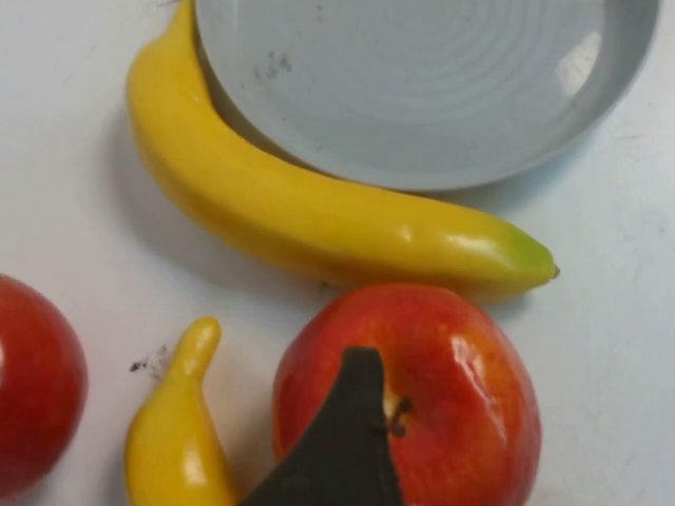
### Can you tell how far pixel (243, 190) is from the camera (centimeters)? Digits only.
23.2

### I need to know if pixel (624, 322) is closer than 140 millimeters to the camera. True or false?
false

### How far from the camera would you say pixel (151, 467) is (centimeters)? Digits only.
21.3

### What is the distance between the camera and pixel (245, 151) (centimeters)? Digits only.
24.1

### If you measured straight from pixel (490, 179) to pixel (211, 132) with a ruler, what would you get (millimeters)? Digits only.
111

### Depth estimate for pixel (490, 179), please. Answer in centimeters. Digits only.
25.2

